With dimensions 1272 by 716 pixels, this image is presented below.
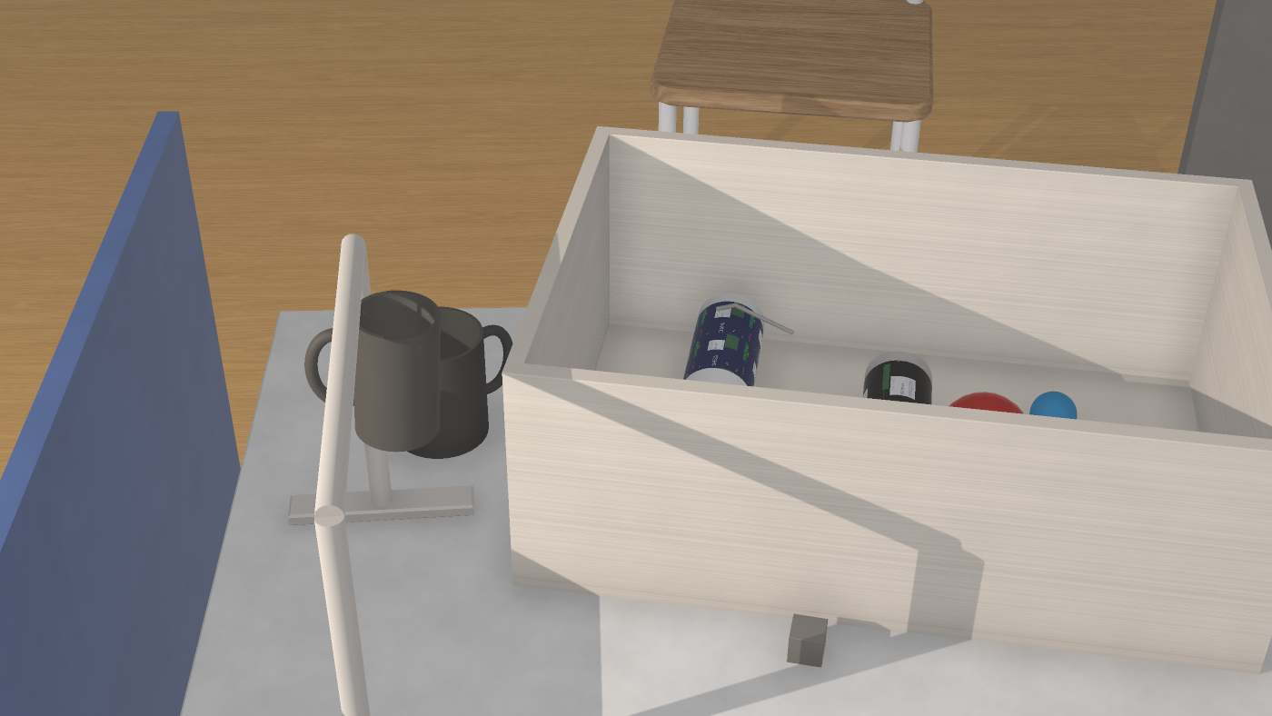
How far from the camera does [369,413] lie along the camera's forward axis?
126.8 centimetres

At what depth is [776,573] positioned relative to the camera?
1.32 m

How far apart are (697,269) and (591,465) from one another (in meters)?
0.39

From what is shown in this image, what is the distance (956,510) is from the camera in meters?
1.25

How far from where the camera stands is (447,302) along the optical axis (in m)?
2.90

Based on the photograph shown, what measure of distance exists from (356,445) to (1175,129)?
2429 mm

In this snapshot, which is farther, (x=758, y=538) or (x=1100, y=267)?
(x=1100, y=267)

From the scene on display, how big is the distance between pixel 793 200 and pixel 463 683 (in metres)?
0.56

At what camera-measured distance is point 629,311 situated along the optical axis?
1.67 metres

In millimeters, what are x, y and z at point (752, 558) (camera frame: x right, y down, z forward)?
(93, 159, 1314)

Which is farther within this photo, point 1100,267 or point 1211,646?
point 1100,267

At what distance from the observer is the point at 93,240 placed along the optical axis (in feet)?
10.05

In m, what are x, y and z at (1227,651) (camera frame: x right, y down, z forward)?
(0.462, 0.230, 1.291)

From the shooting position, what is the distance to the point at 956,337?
1623mm

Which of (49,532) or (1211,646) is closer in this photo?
(49,532)

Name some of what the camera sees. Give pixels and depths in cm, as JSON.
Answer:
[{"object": "mug", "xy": [392, 371], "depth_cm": 123.8}]

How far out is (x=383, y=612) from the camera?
134.8 cm

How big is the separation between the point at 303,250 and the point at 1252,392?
6.674 feet
